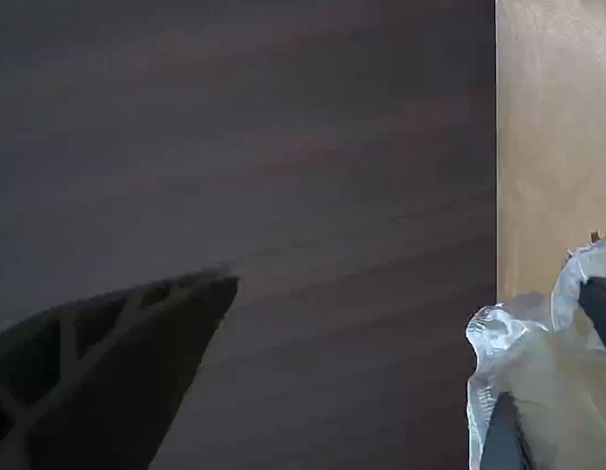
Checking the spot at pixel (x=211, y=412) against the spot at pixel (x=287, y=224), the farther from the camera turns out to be the spot at pixel (x=211, y=412).
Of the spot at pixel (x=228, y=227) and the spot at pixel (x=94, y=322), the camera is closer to the spot at pixel (x=94, y=322).
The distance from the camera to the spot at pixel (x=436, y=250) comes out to 131.4 centimetres.
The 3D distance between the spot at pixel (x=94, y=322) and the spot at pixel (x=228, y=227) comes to 109.2 centimetres.
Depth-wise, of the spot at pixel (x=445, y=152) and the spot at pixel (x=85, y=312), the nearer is the spot at pixel (x=85, y=312).
